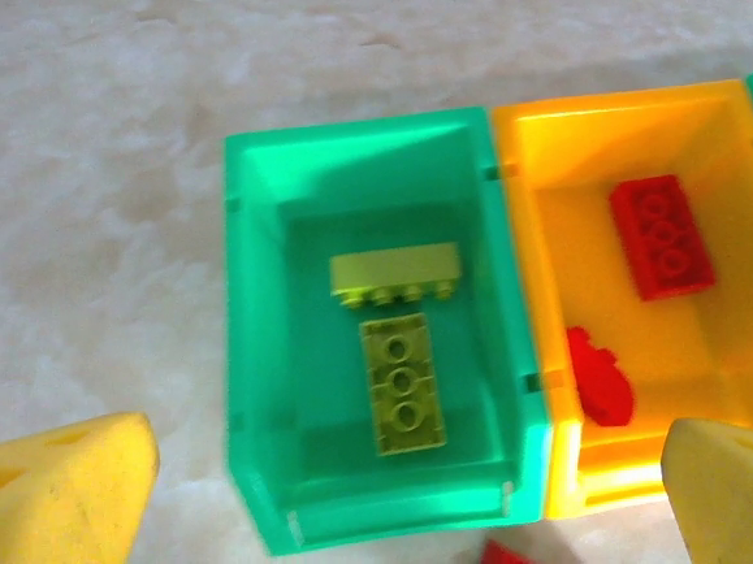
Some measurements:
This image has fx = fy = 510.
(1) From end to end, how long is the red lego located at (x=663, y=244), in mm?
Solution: Maybe 64 millimetres.
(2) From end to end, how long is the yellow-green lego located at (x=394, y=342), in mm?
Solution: Maybe 63 millimetres.
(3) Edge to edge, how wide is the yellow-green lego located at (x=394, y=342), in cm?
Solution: 3 centimetres wide.
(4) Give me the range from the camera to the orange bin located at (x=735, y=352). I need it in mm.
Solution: Close to 250 millimetres.
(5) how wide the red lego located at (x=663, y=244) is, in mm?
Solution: Roughly 37 millimetres.
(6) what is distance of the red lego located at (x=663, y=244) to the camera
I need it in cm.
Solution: Estimated at 27 centimetres.
